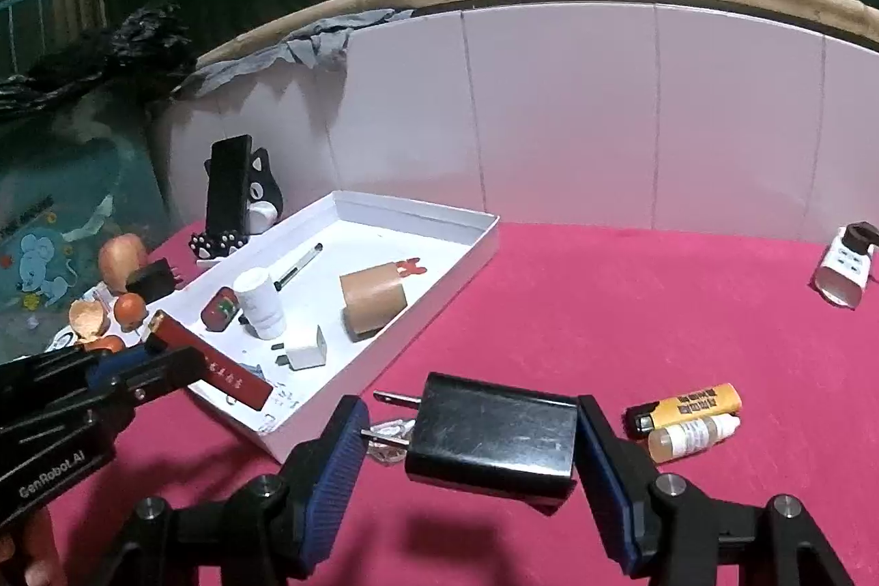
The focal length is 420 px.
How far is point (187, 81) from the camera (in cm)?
47.6
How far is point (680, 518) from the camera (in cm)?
6.3
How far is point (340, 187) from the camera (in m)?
0.530
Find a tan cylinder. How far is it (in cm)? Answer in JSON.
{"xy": [375, 297], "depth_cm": 32.3}
